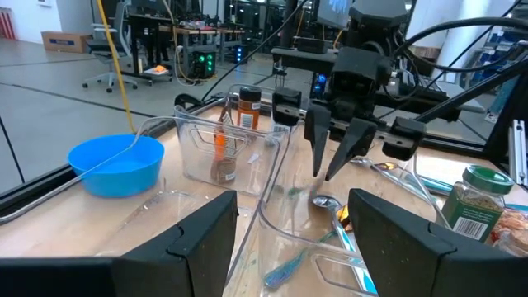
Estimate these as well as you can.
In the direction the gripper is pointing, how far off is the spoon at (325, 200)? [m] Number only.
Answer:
0.251
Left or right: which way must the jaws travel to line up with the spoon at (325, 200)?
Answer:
right
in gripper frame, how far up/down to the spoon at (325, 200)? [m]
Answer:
0.149 down
